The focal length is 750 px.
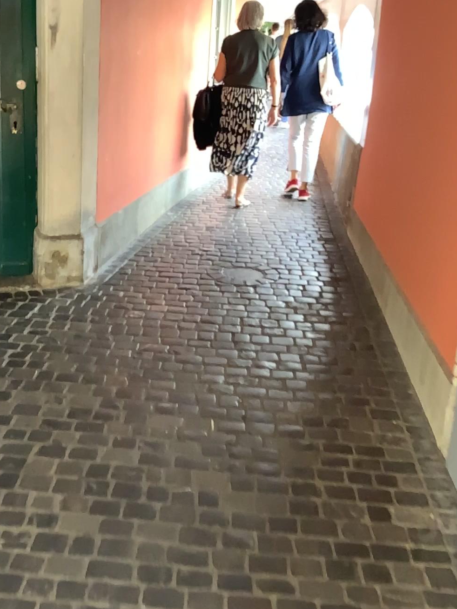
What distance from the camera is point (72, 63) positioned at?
386cm

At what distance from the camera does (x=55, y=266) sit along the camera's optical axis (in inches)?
161

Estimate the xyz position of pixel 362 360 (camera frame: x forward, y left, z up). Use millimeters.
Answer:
(3517, -617, -258)

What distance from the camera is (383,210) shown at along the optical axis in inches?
166

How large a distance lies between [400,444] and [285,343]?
0.94 meters

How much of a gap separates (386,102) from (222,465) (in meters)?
2.52

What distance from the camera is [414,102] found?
365 centimetres

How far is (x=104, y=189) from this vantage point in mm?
4330

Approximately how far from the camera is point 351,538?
232 cm

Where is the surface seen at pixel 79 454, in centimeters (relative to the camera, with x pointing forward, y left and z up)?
(263, 52, -53)

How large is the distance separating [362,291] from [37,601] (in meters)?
2.85

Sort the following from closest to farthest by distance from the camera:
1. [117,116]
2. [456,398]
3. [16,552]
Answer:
1. [16,552]
2. [456,398]
3. [117,116]

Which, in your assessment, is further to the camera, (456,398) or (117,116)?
(117,116)

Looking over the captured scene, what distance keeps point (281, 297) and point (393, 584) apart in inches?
86.3

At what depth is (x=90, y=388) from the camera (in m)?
3.10

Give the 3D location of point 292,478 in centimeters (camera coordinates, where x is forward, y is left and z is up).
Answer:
(259, -22, -59)

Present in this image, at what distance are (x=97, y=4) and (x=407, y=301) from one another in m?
2.20

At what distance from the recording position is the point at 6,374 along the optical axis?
3.16 metres

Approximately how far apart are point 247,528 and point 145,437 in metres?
0.61

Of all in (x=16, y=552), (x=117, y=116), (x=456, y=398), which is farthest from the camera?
(x=117, y=116)

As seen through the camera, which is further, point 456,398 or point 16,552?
point 456,398

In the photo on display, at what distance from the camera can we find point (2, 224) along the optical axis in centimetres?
409
